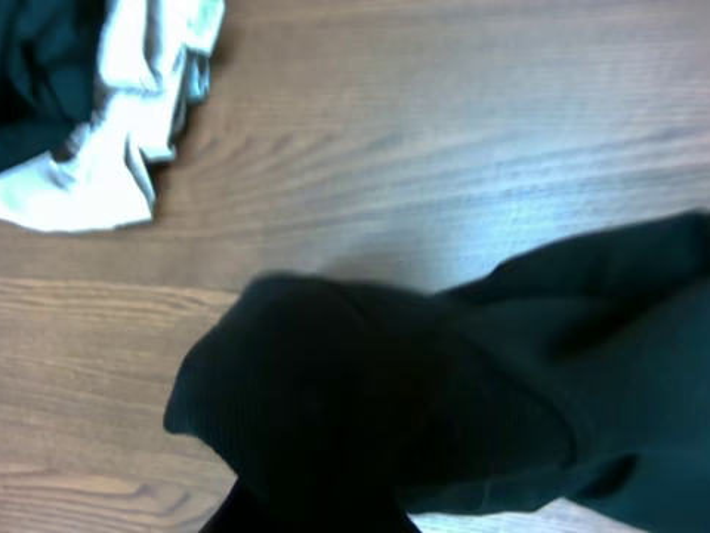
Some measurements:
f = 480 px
Looking through the camera, pixel (434, 221) is about 35.0 centimetres away.
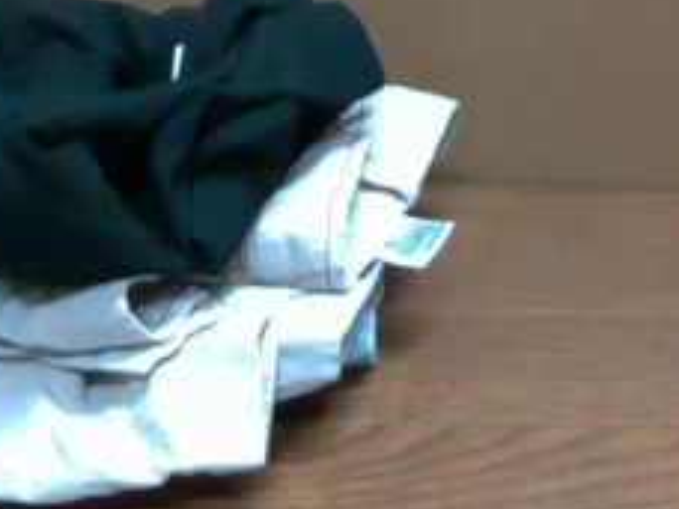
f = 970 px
Looking through the camera, pixel (475, 340) is about 45.9 centimetres away.
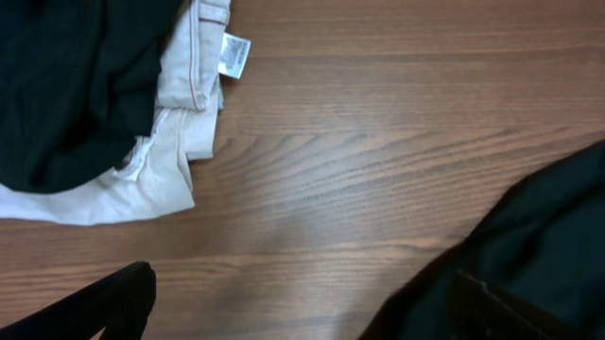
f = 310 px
Looking through the camera, pixel (521, 259) is about 31.4 centimetres away.
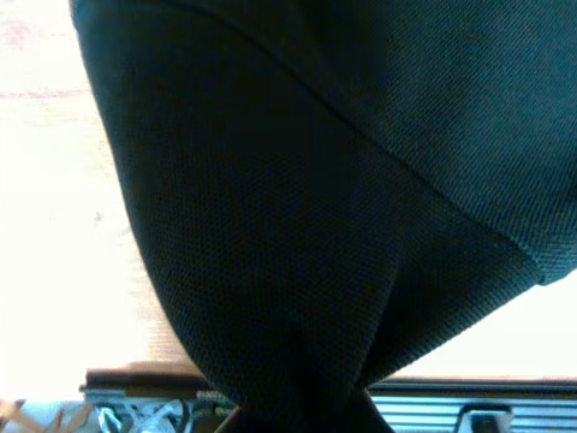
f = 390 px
Looking through the camera, pixel (21, 359) is about 41.9 centimetres away.
